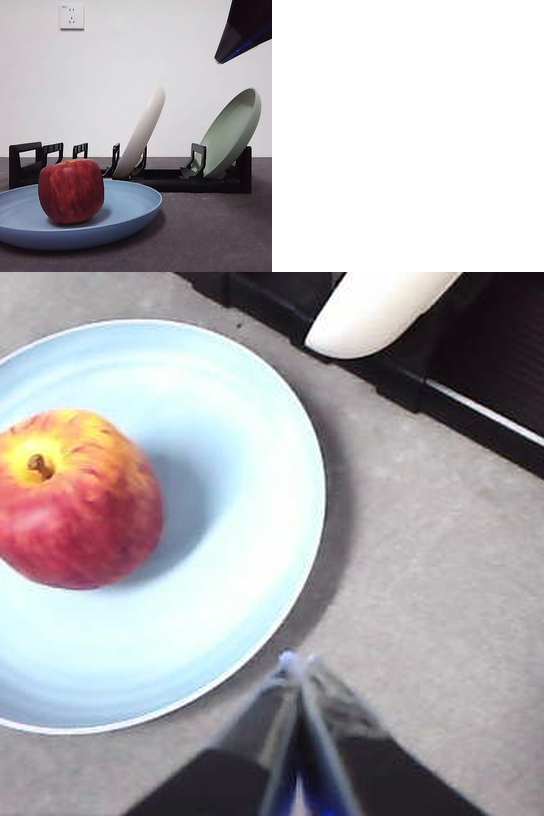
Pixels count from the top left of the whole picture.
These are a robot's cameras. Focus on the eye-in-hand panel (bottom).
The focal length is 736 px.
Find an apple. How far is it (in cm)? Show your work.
Pixel: (68, 499)
Opposite edges: (0, 433), (136, 569)
Span in pixels = sqrt((136 - 0)^2 + (569 - 433)^2) = 192 px
True span: about 7.6 cm
Distance from the camera = focal length * true span / span in pixels = 736 * 7.6 / 192 = 29.1 cm
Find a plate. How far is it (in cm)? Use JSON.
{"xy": [225, 559], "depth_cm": 33.2}
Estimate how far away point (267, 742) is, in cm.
9.9
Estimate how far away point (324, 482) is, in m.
0.348
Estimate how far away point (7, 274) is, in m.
0.417
